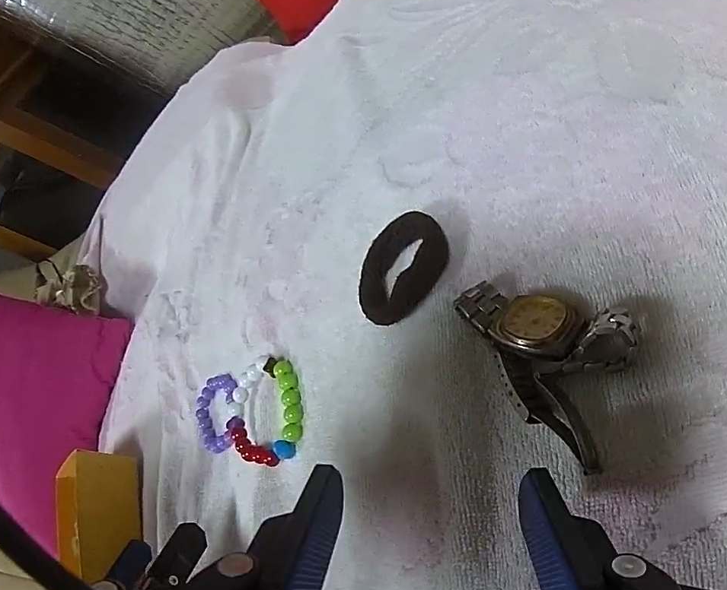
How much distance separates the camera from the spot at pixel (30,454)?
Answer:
It's roughly 20.1 inches from the lens.
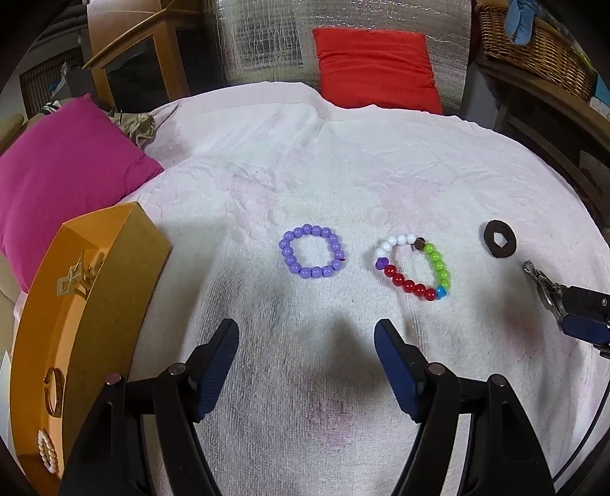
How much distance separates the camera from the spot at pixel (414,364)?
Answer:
It's roughly 3.0 inches from the lens.
